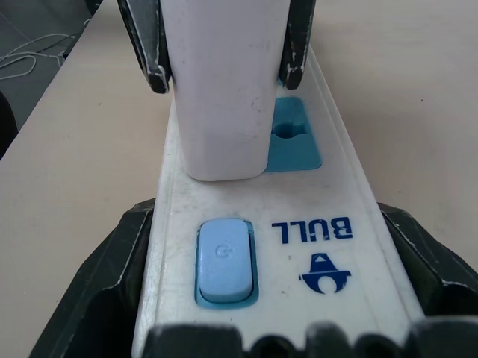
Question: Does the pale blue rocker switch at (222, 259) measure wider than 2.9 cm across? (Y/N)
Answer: N

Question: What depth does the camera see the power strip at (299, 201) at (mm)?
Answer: About 76 mm

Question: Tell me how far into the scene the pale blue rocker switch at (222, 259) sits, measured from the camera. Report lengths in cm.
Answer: About 6.5 cm

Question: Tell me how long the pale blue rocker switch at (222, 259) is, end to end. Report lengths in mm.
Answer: About 19 mm

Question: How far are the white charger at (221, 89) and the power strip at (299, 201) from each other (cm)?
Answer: About 3.4 cm

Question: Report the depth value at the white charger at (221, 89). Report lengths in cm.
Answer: About 6.3 cm

